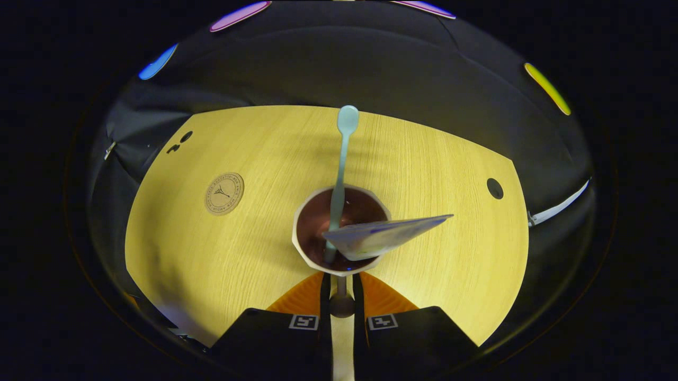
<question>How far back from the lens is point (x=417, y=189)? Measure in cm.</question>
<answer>Point (x=417, y=189) appears at a camera distance of 26.1cm.</answer>
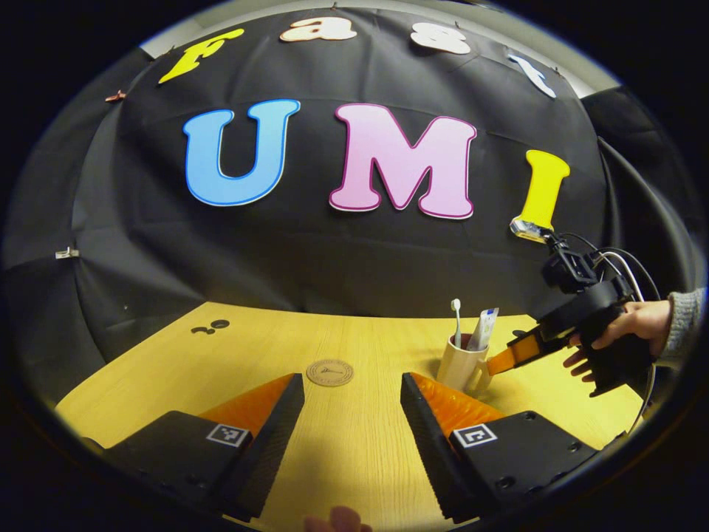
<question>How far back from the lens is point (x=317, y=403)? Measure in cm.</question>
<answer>Point (x=317, y=403) appears at a camera distance of 31.2cm.</answer>
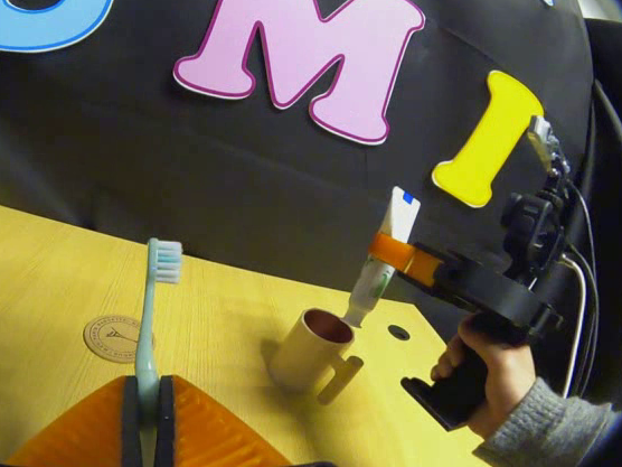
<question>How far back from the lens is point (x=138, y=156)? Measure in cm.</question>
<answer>Point (x=138, y=156) appears at a camera distance of 49.4cm.</answer>
